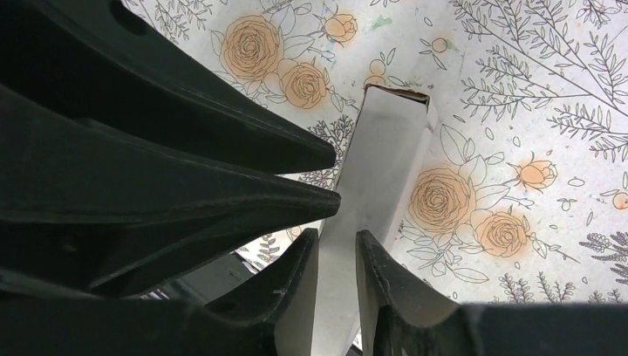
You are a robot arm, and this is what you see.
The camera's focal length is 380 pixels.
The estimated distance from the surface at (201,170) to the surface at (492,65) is 18.0cm.
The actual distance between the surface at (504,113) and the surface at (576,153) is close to 4.5cm.
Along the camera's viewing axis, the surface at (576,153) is 19.9cm out.
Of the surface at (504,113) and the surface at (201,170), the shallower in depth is the surface at (201,170).
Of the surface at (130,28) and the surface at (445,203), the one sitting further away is the surface at (445,203).
